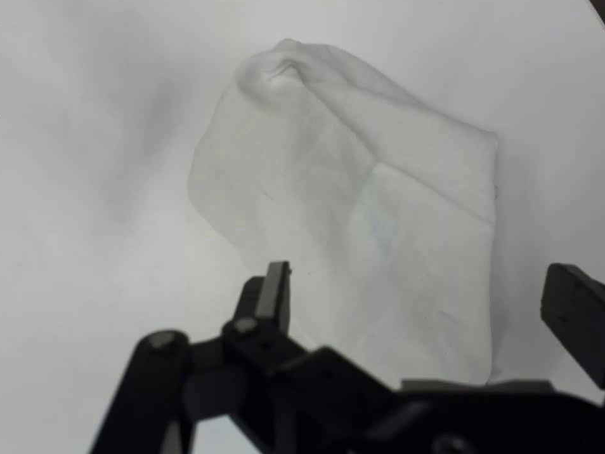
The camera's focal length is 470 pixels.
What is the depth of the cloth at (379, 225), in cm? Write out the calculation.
Actual size ~ 21.1 cm
Edge pixels: (203, 136), (489, 281)
Size in pixels = sqrt((489 - 203)**2 + (281 - 136)**2) = 321 px
Distance from the camera = focal length * actual size / size in pixels = 470 * 21.1 / 321 = 30.9 cm
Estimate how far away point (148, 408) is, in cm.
8.9
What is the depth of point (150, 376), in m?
0.098
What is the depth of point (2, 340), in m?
0.420
